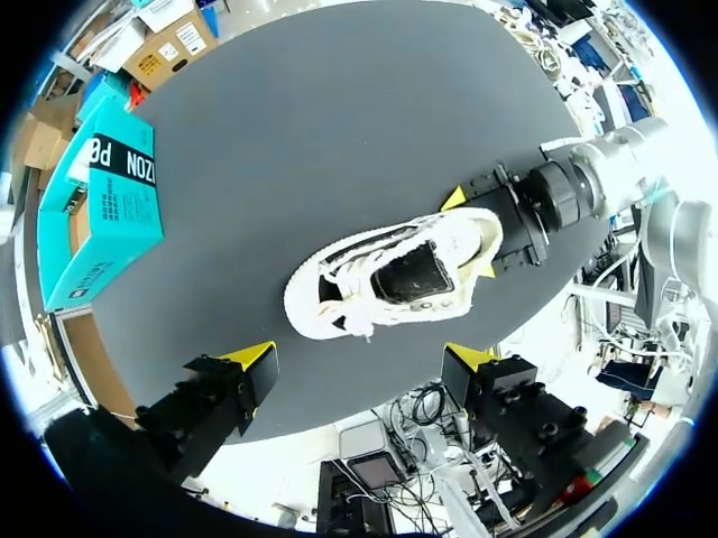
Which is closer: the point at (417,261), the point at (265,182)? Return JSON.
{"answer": "point at (417,261)"}
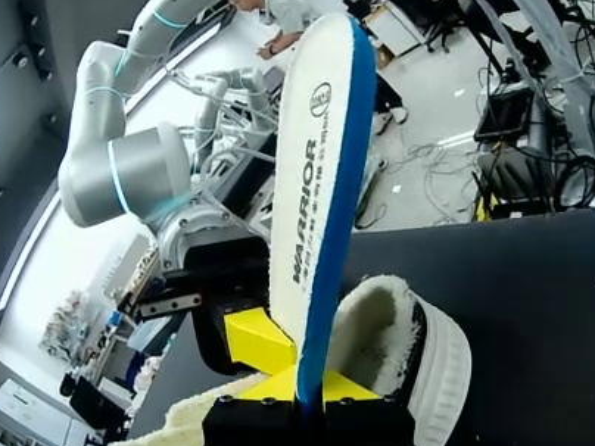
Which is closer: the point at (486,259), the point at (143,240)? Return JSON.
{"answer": "point at (486,259)"}
